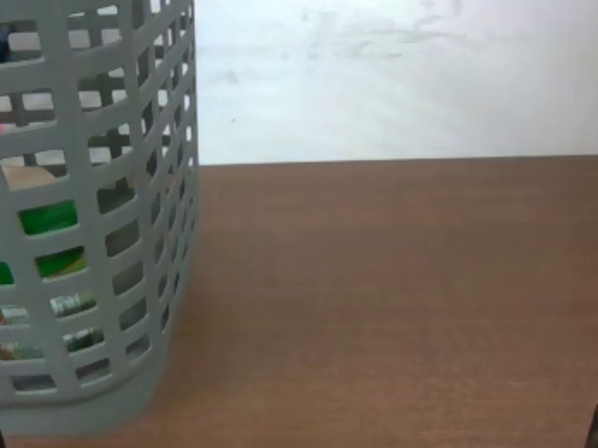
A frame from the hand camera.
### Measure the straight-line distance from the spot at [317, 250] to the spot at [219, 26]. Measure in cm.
Straight line: 25.7 cm.

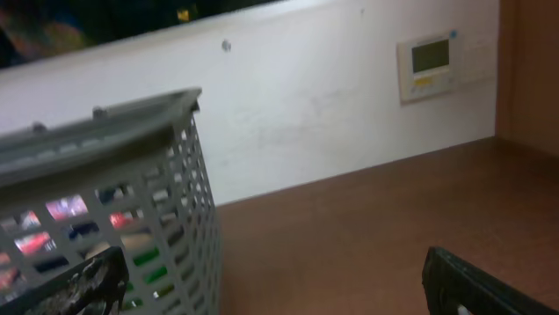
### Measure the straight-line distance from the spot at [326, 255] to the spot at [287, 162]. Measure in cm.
Straight line: 26.3 cm.

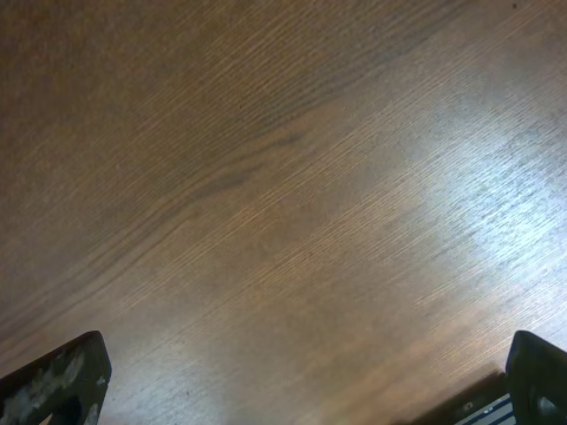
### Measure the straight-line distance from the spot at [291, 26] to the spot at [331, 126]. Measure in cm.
Straight line: 7.1 cm.

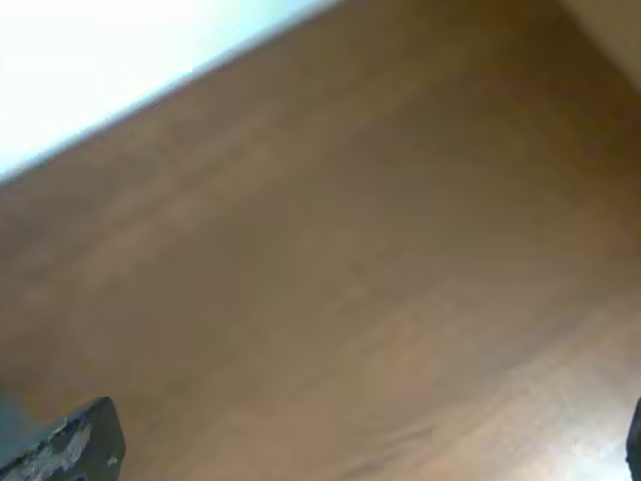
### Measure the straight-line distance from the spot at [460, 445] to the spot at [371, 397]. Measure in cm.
Straight line: 8.5 cm.

